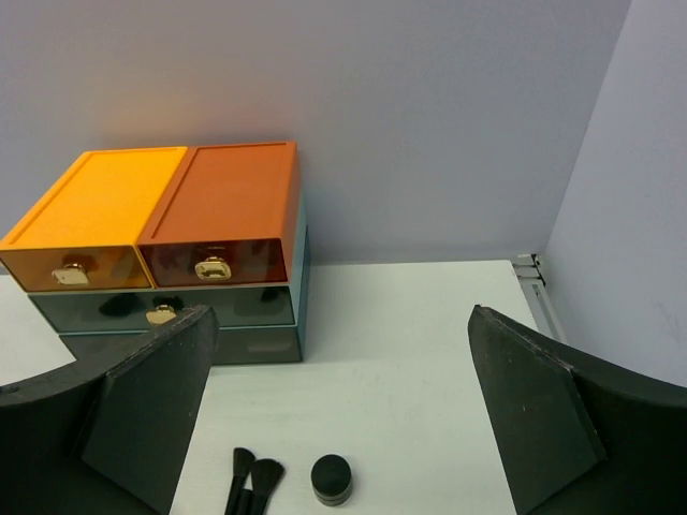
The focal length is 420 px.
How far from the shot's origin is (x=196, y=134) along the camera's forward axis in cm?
63.2

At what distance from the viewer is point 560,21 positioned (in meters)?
0.517

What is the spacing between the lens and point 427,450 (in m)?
0.509

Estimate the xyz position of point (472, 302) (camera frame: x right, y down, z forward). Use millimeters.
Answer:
(215, 74, 680)

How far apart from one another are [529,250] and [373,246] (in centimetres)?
28.5

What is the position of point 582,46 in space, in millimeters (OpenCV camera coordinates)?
(311, -268, 535)

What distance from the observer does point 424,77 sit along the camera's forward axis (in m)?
0.569

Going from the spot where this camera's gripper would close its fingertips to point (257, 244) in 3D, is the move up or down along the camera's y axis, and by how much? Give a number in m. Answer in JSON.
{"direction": "up", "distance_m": 0.034}

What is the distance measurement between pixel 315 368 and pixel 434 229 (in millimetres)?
318

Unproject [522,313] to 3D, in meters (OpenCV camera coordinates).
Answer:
(0.284, 0.090, 0.655)

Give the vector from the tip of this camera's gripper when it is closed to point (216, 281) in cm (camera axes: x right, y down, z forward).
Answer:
(-14.8, 1.0, 35.8)

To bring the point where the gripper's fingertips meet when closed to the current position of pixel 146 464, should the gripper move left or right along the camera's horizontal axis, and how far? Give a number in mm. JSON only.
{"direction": "left", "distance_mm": 46}

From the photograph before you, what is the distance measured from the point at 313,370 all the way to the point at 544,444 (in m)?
0.532

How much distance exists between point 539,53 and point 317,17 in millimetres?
290

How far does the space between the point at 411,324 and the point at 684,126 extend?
40.8 centimetres

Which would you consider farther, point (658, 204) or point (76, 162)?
point (76, 162)

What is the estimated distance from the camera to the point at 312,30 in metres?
0.533

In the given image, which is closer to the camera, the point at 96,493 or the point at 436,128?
the point at 96,493

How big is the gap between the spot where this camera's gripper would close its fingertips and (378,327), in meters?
0.515

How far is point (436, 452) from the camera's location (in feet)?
1.661

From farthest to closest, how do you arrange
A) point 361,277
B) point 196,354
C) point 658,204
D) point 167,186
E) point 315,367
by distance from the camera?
point 361,277, point 315,367, point 167,186, point 658,204, point 196,354

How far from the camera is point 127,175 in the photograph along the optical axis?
0.587 meters

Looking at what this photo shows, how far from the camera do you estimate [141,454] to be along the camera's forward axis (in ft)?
0.317

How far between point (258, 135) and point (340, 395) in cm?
39.3

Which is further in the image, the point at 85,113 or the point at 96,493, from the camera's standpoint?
the point at 85,113

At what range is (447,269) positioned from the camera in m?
0.737

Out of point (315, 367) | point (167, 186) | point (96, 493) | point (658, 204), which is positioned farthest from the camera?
point (315, 367)
